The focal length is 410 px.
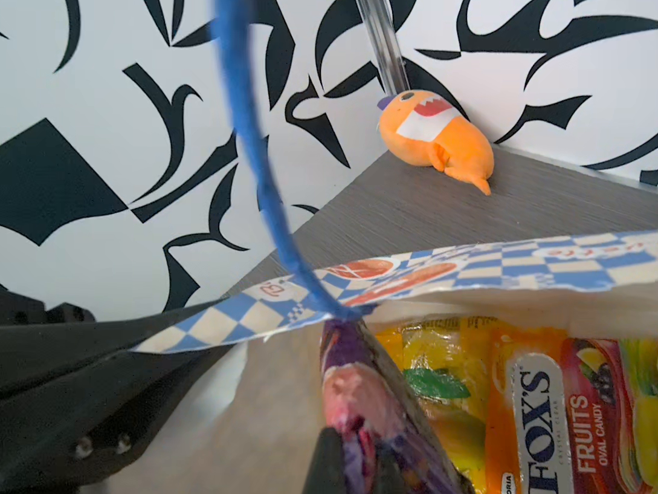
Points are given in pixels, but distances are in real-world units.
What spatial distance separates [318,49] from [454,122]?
25.4 cm

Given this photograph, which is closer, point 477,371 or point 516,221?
point 477,371

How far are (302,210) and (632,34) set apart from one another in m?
0.533

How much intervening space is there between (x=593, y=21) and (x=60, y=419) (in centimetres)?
53.3

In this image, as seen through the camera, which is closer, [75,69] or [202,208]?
[75,69]

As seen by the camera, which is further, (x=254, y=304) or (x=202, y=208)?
(x=202, y=208)

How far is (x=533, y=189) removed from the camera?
498 millimetres

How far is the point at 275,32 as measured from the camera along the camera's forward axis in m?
0.613

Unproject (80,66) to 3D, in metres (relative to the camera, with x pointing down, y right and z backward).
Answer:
(-0.200, -0.289, -0.517)

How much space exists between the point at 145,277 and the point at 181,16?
1.141 feet

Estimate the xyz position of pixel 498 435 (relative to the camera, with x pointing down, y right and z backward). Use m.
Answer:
(0.129, 0.125, -0.285)

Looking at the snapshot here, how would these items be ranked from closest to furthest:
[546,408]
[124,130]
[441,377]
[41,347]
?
[41,347] → [546,408] → [441,377] → [124,130]

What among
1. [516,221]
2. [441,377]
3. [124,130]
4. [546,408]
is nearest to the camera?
[546,408]

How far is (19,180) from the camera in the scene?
53.0 cm

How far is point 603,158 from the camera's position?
484 mm

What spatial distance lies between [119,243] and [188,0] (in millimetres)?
322

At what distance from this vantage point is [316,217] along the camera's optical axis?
66.4 cm

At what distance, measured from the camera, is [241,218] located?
697mm

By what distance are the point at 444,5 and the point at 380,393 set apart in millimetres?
594

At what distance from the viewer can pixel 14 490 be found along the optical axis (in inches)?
5.41

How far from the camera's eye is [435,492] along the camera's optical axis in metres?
0.101

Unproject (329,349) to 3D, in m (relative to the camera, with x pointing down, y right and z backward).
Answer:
(0.028, 0.001, -0.118)

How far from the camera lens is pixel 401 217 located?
1.884 feet
